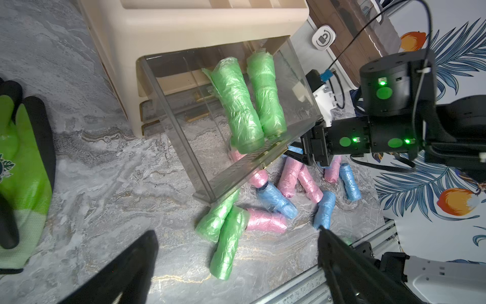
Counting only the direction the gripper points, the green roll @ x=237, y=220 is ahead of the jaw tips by seventeen centimetres.
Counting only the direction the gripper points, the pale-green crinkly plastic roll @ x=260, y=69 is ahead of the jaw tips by eighteen centimetres.
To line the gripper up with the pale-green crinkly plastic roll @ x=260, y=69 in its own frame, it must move seven centimetres up.
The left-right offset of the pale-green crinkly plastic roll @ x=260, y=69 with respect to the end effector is three centimetres right.
